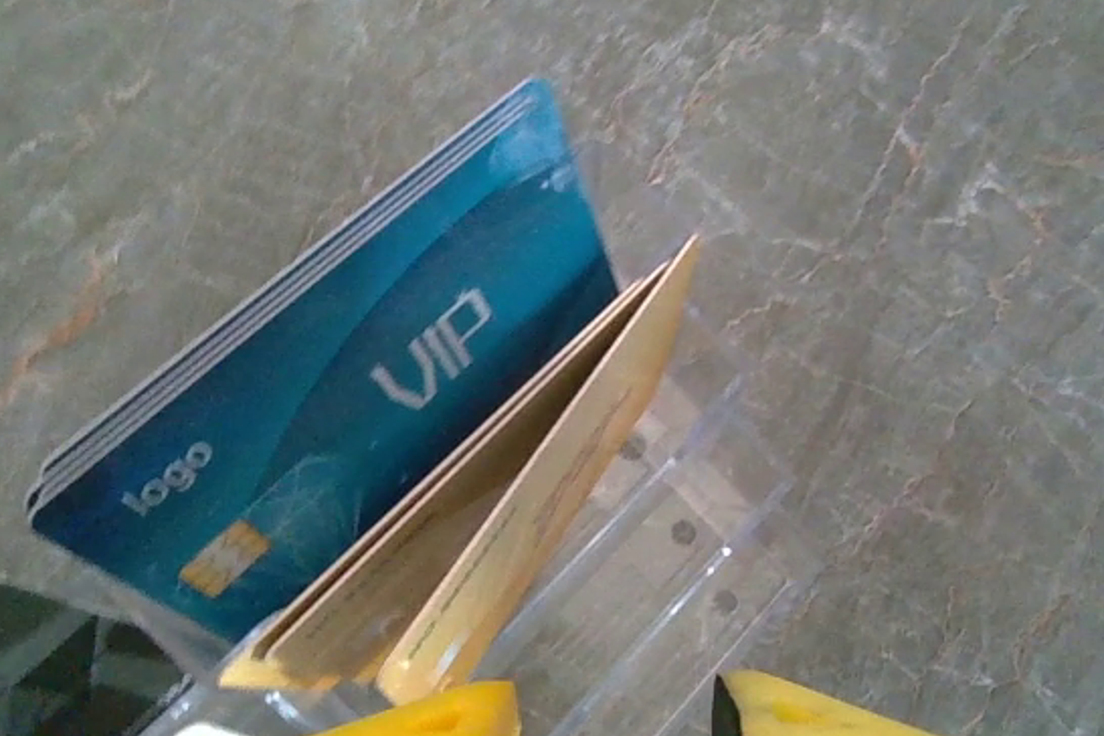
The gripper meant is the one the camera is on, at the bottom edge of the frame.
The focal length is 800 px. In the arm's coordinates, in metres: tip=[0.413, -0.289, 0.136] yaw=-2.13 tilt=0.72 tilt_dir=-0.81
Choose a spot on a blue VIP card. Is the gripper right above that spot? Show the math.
Blue VIP card: at (227, 500)
Going straight down, the gripper lands at: (520, 663)
Offset right in the picture ≈ -0.050 m
Offset up in the picture ≈ 0.027 m
Picture right, in the arm's axes = (cos(yaw), sin(yaw)) = (cos(-2.13), sin(-2.13)) = (-0.531, -0.848)
Picture up, in the arm's axes = (-sin(yaw), cos(yaw)) = (0.848, -0.531)
Move = offset right * picture right + offset up * picture up = -0.050 * (-0.531, -0.848) + 0.027 * (0.848, -0.531) = (0.049, 0.028) m
Target = tip + move = (0.413, -0.289) + (0.049, 0.028) = (0.462, -0.261) m
Length of the move = sqrt(0.049^2 + 0.028^2) = 0.056 m
Lined up (within 0.02 m)? 0.056 >= 0.02, so no
